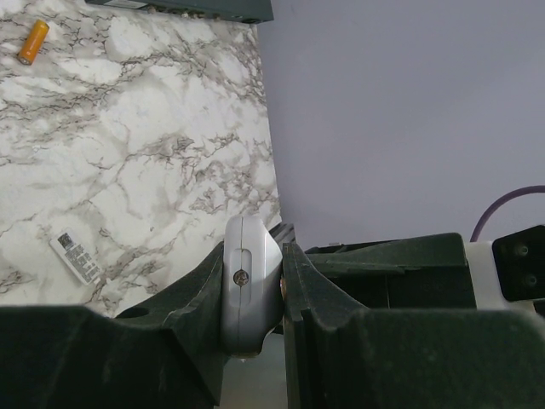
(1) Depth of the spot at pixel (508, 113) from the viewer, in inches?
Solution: 24.2 in
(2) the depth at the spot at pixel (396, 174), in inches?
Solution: 28.1 in
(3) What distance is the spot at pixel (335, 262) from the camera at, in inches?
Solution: 7.5 in
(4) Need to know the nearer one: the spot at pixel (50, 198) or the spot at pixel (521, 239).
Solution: the spot at pixel (521, 239)
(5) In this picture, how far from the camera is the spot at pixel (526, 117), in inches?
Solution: 23.8 in
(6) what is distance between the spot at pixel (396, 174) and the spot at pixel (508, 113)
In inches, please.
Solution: 8.9 in
